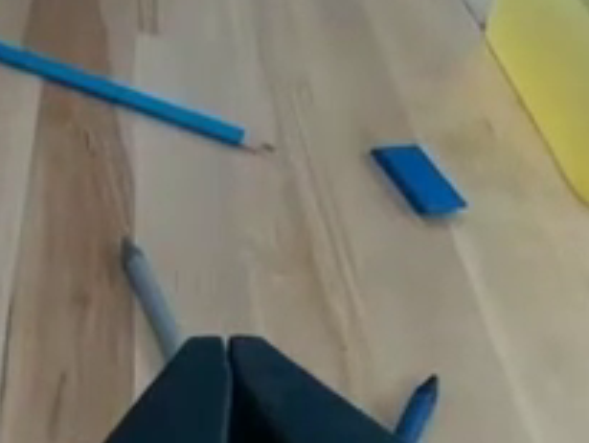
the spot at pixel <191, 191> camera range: 389 mm
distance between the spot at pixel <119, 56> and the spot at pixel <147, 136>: 68 mm
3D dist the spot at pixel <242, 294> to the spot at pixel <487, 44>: 275 mm
